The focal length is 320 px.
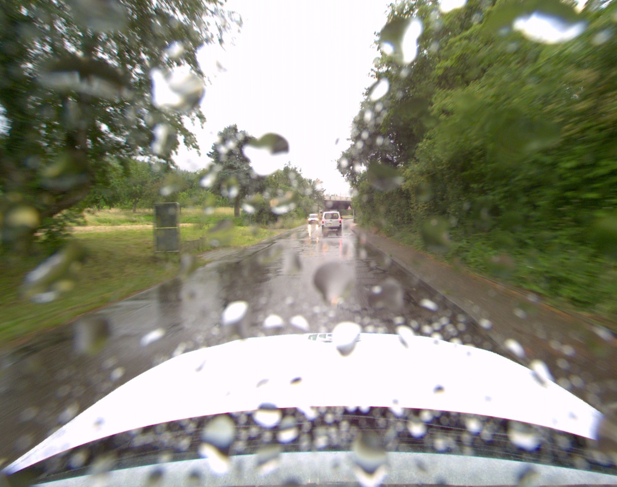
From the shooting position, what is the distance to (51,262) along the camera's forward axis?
27.3ft

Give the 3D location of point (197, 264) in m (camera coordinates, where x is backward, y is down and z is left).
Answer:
(-11.16, 0.67, 3.69)

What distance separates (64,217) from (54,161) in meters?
3.55

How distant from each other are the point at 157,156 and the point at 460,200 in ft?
31.0

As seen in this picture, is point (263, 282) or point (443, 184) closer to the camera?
point (263, 282)

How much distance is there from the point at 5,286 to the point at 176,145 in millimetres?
5759

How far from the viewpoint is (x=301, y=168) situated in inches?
3011

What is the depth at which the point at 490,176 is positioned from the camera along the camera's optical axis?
282 inches

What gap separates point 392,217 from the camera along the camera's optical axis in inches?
695

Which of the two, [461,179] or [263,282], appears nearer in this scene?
[263,282]

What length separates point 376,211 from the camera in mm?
24357

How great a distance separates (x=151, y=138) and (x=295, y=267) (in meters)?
5.74

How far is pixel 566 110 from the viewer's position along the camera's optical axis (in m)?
4.30

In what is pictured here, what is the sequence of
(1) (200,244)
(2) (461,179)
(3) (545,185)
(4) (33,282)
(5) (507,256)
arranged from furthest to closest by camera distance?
(1) (200,244) > (2) (461,179) > (4) (33,282) > (5) (507,256) > (3) (545,185)

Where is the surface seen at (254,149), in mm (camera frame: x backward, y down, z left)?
(-42597, -12531, 7135)

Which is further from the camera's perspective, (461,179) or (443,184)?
(443,184)

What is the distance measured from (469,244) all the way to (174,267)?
9004 millimetres

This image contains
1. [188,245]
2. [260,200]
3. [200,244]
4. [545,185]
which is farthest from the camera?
[260,200]

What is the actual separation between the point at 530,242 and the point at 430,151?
4578 millimetres

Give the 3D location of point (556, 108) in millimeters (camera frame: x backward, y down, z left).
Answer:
(-4510, -2052, -3841)

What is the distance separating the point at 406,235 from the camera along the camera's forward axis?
13948mm

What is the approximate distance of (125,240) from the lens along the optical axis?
1321 cm

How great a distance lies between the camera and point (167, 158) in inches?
403
